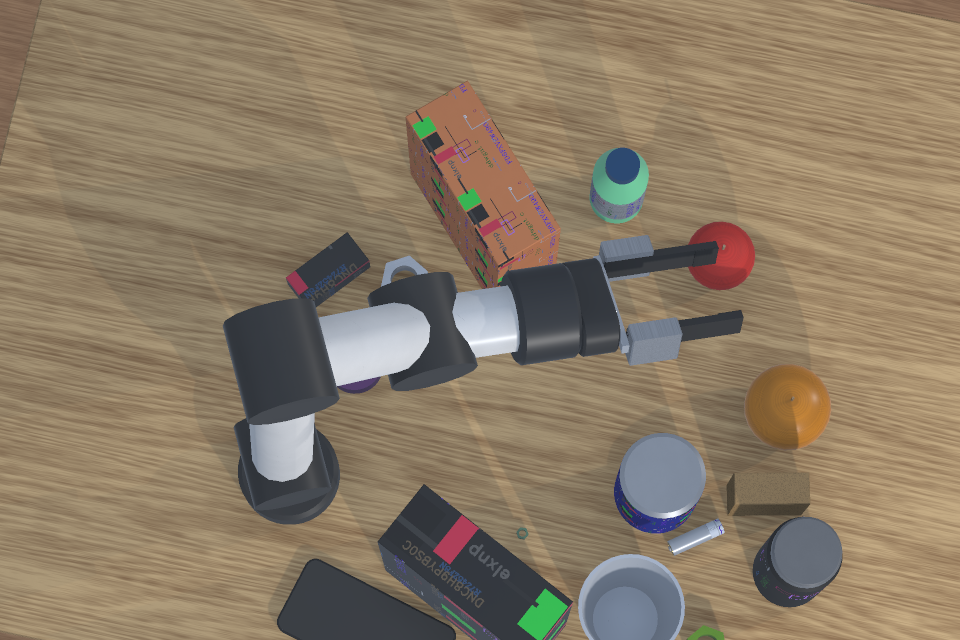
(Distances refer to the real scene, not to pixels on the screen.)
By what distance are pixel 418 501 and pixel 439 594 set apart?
0.265 feet

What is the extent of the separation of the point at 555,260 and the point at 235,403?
1.043 feet

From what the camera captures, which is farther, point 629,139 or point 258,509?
point 629,139

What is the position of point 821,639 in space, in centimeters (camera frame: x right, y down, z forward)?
(30.2, 28.3, 247.4)

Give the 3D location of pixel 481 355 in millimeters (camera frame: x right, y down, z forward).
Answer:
(1, 27, 2141)

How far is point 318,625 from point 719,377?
0.423m

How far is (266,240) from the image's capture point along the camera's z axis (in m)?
2.547

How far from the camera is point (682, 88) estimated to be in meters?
2.576

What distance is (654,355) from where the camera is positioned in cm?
215.0

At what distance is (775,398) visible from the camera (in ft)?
8.030

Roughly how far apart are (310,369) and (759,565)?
23.48 inches

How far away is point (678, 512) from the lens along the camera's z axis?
238.7cm

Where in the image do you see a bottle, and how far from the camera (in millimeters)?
(618, 185), 2454 millimeters

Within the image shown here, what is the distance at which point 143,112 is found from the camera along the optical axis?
2571mm

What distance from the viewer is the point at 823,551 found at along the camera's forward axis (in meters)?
2.339

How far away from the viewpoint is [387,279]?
8.263 ft
